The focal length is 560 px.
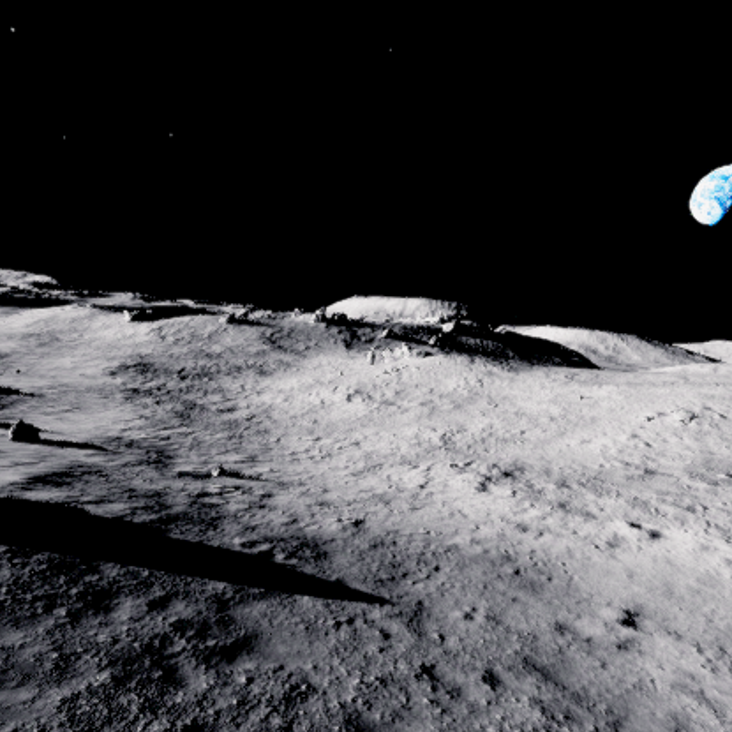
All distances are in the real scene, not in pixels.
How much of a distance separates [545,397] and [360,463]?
24.9 metres

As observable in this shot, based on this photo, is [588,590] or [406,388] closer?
[588,590]

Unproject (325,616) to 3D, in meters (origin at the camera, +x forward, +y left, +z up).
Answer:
(10.48, 0.79, -4.83)

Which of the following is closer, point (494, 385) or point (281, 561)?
point (281, 561)

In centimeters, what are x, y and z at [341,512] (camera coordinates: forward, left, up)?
(1925, 88, -516)

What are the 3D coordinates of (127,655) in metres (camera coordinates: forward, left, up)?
(7.78, 3.46, -4.23)

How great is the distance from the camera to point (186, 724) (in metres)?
6.54

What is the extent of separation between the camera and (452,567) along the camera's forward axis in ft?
48.2

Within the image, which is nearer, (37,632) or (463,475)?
(37,632)

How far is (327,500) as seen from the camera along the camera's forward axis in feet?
69.8

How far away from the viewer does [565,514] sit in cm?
2181

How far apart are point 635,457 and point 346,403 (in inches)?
1189

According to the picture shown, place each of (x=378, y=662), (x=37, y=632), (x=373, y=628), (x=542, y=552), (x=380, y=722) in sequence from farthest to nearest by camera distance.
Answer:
(x=542, y=552) > (x=373, y=628) > (x=378, y=662) > (x=37, y=632) > (x=380, y=722)

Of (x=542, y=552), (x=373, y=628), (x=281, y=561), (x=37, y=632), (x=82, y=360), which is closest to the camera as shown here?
(x=37, y=632)

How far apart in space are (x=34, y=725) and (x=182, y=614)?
11.4ft

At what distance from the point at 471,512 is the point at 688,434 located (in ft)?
72.5

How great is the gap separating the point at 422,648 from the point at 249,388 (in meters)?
59.1

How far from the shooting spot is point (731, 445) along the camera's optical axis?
33300 millimetres

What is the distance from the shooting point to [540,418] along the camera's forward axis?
44.1 metres

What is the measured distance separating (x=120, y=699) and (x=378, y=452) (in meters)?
30.4

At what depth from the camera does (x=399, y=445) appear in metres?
39.2

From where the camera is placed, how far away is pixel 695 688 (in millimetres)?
9802

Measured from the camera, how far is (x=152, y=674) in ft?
24.4
